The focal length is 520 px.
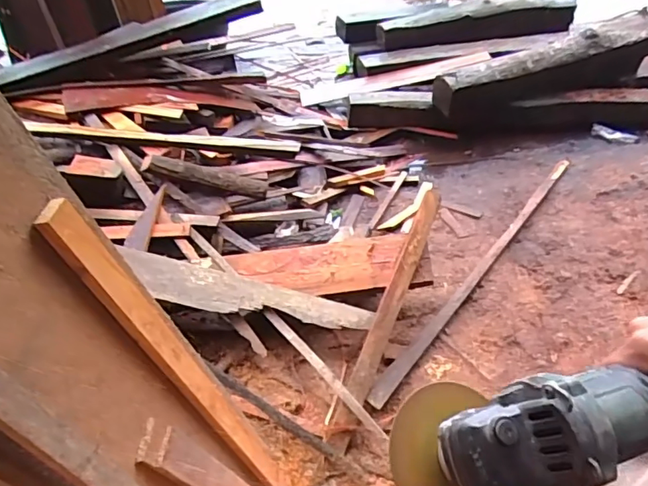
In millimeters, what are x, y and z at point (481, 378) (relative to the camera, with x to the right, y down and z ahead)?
(420, 362, 1392)

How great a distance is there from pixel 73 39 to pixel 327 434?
6.987 ft

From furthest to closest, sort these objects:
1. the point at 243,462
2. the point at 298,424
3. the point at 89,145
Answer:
the point at 89,145 > the point at 298,424 > the point at 243,462

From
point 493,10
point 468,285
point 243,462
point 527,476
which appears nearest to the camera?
point 527,476

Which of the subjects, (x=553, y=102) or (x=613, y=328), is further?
(x=553, y=102)

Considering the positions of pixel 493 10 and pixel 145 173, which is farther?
pixel 493 10

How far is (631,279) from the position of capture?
5.332 ft

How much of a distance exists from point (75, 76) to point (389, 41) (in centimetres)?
143.1

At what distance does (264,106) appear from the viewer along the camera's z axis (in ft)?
7.286

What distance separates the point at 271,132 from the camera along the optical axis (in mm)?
2017

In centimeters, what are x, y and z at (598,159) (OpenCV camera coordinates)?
(108.4, -33.1, 205.9)

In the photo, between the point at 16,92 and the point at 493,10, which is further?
the point at 493,10

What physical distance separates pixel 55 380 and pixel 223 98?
1618 millimetres

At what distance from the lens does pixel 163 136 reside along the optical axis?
1.823m

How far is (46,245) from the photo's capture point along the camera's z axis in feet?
2.100

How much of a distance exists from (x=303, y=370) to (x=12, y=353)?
2.920 ft

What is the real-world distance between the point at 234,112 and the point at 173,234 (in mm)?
704

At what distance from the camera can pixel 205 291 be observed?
1.426 m

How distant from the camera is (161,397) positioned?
82.5 cm

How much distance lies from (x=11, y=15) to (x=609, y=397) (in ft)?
8.711

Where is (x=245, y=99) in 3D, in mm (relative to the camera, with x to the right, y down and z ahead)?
(-327, -598, 2173)

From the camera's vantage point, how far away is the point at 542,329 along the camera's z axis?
1505mm

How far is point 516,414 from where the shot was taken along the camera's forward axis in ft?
1.073
